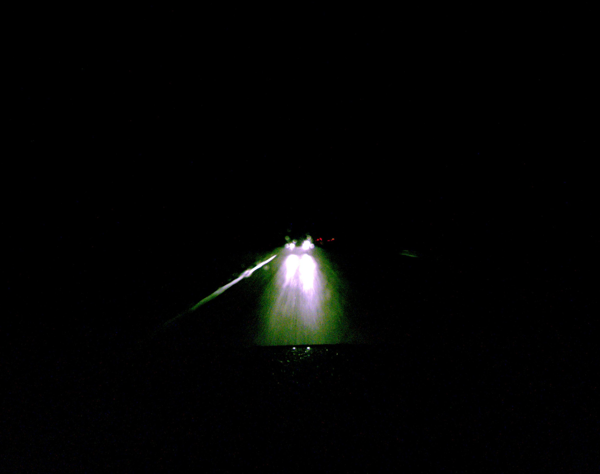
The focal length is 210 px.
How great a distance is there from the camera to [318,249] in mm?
27699

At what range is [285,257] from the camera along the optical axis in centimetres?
1845

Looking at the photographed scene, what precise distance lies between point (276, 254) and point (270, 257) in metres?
3.77

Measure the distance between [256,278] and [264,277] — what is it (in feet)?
1.30

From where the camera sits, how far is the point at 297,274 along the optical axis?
953 centimetres

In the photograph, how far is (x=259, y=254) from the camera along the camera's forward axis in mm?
18242

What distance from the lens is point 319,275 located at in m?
9.29

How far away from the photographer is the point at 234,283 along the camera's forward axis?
7.65 metres

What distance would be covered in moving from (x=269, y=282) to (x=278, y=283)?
0.55 m

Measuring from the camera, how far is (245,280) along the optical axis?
8.68 m

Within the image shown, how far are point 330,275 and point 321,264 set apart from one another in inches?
133

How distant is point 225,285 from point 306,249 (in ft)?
57.3

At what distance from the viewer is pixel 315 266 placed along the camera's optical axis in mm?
12261

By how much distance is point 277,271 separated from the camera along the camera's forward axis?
1061 centimetres

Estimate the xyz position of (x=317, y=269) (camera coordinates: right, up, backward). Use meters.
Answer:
(0.84, -1.57, -10.78)

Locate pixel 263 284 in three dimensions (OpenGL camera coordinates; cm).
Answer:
(-142, -168, -785)

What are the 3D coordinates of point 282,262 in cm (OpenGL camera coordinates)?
(-127, -159, -1467)
